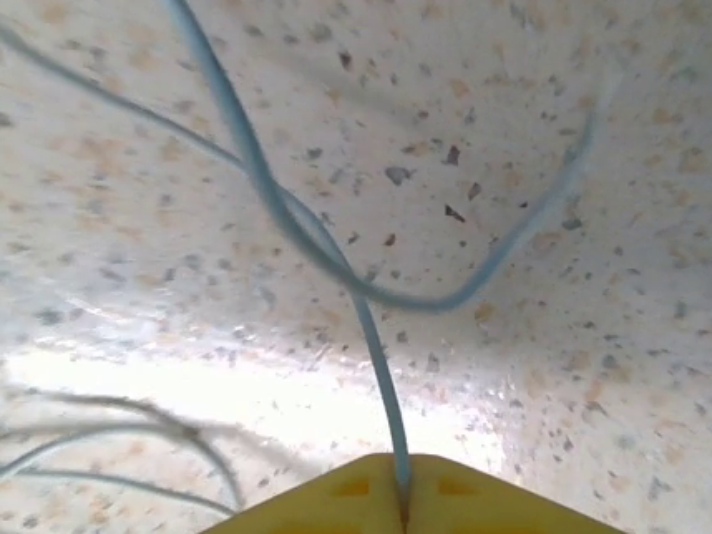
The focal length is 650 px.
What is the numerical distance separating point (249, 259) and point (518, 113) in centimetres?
5.4

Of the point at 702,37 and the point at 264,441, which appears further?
the point at 264,441

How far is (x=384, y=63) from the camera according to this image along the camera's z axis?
0.350 ft

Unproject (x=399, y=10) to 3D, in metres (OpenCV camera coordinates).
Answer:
(0.007, -0.042, 0.104)

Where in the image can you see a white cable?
(263, 176)

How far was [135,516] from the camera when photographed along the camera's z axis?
136mm

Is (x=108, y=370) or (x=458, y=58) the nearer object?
(x=458, y=58)

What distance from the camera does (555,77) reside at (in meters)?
0.105

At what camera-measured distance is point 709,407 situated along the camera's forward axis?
4.68 inches

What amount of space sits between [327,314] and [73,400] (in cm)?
5.3

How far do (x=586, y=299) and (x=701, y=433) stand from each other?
0.119ft

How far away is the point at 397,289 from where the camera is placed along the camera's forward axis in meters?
0.118

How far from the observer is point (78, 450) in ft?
0.436

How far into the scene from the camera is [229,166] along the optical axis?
4.49 inches

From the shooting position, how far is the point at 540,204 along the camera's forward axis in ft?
0.365

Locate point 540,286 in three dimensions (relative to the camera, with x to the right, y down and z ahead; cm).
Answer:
(3.3, 0.3, 11.5)

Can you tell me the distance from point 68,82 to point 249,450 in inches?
2.95

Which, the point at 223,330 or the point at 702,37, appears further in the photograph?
the point at 223,330
